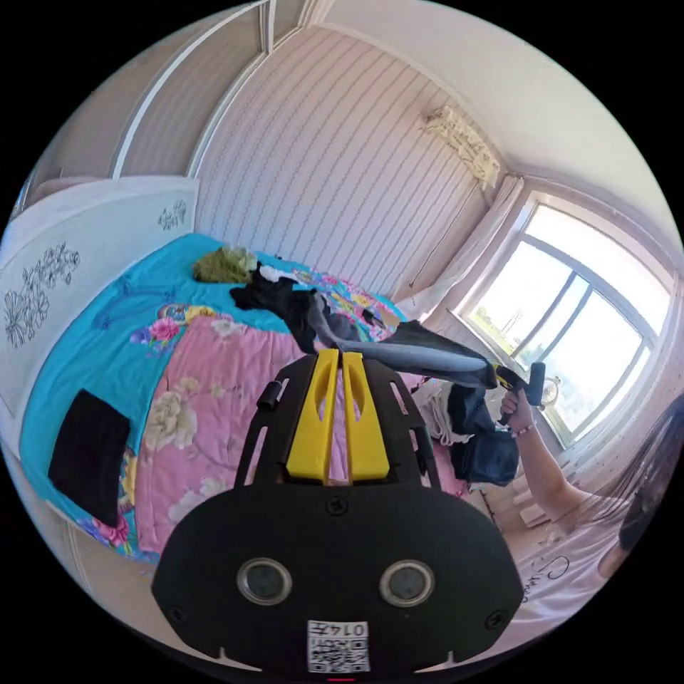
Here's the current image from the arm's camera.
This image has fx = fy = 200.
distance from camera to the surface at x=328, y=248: 1.76 meters
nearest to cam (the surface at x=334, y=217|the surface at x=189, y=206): the surface at x=189, y=206
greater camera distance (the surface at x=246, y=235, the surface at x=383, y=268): the surface at x=383, y=268
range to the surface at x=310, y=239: 1.65 meters
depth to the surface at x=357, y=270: 1.98 meters
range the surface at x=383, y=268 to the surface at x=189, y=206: 1.92 meters
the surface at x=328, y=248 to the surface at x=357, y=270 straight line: 0.39 meters
